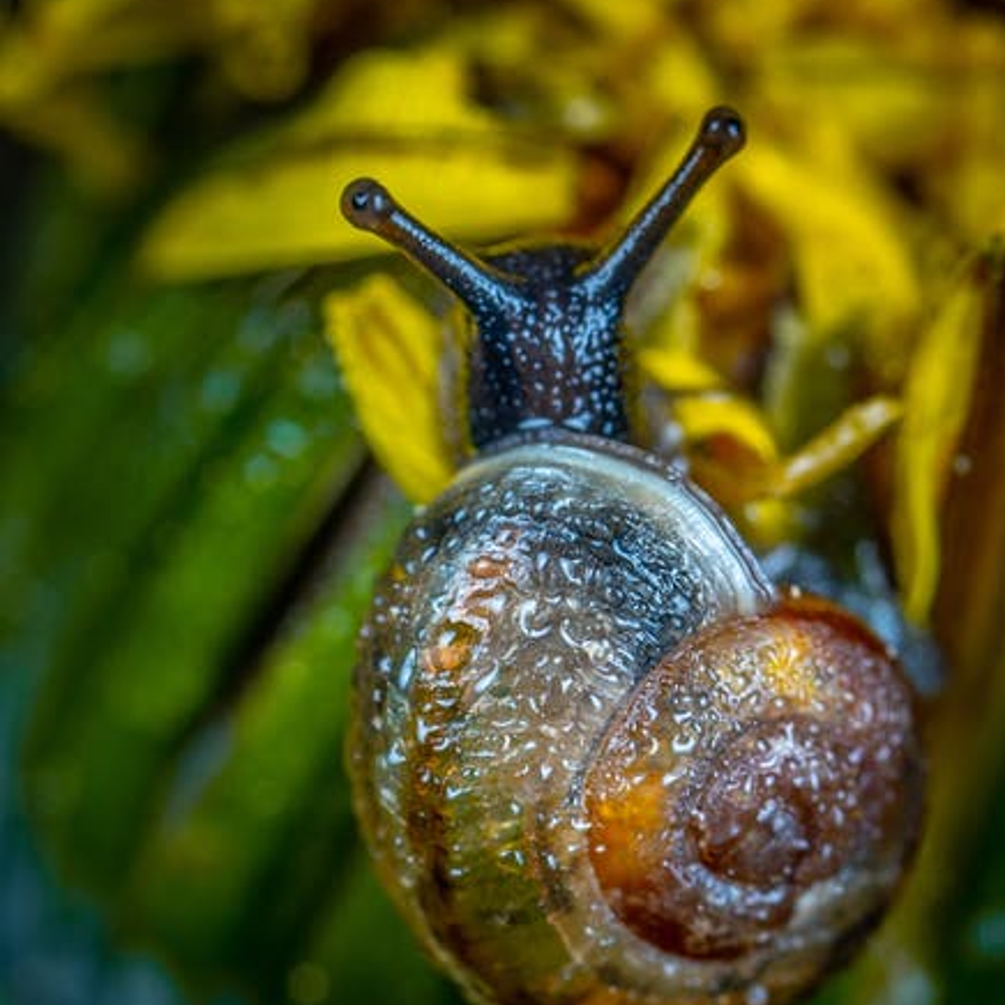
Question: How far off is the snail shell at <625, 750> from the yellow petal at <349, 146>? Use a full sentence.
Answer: The Euclidean distance from the yellow petal at <349, 146> to the snail shell at <625, 750> measures 30 mm.

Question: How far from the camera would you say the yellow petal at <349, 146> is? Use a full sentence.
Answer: From the lens, the yellow petal at <349, 146> is about 101 mm away.

